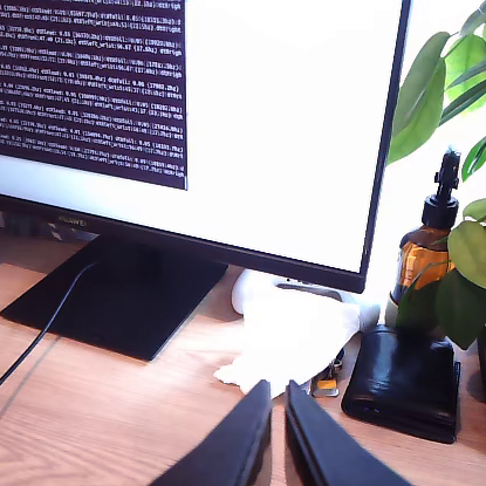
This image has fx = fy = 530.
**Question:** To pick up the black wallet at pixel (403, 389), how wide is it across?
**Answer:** 8.9cm

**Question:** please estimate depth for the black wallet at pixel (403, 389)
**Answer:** 45.3cm

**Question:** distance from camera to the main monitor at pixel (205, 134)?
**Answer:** 41.2cm

